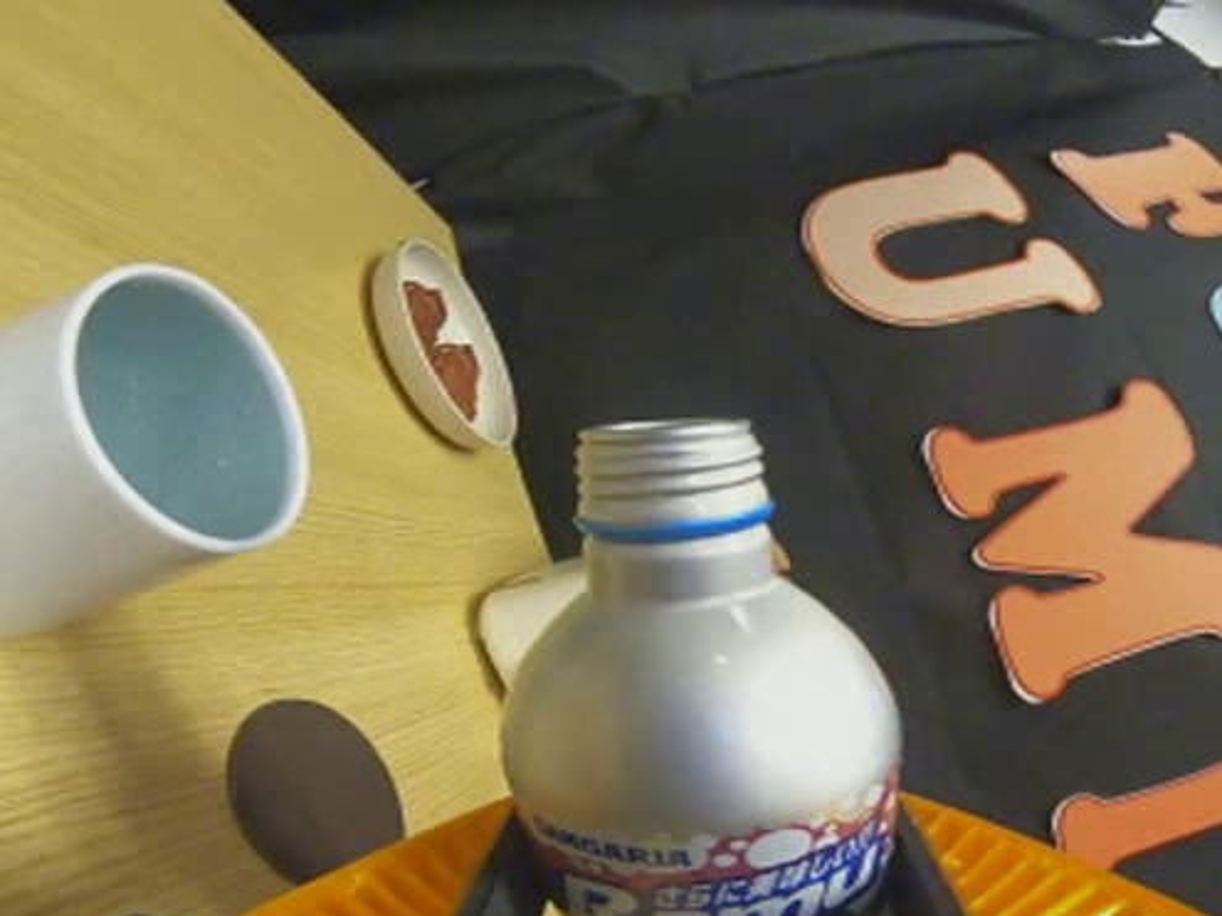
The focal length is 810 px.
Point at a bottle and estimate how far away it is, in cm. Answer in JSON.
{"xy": [702, 741], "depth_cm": 10.2}
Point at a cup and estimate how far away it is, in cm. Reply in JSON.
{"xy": [67, 445], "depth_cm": 9.2}
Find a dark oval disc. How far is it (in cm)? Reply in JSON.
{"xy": [312, 786], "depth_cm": 25.2}
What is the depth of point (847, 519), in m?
0.738
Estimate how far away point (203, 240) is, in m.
0.276
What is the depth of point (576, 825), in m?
0.107
